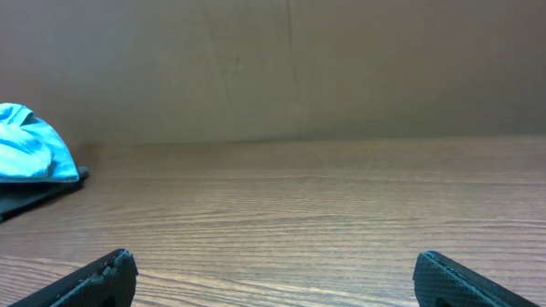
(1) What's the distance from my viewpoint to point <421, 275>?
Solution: 3.6 in
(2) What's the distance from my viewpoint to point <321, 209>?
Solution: 16.4 in
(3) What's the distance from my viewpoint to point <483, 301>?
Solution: 2.5 in
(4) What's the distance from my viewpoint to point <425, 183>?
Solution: 17.3 in
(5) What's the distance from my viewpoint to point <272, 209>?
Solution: 17.0 in
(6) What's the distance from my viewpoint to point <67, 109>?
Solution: 28.3 in
